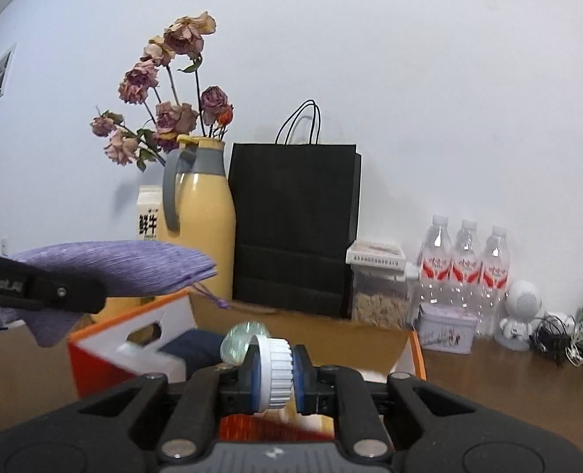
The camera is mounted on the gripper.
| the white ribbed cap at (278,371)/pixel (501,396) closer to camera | The white ribbed cap at (278,371) |
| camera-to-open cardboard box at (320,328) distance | 40.9 centimeters |
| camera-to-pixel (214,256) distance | 51.1 centimeters |
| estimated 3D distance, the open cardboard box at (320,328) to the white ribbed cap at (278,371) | 31.5 centimeters |
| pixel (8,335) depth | 34.8 centimeters |
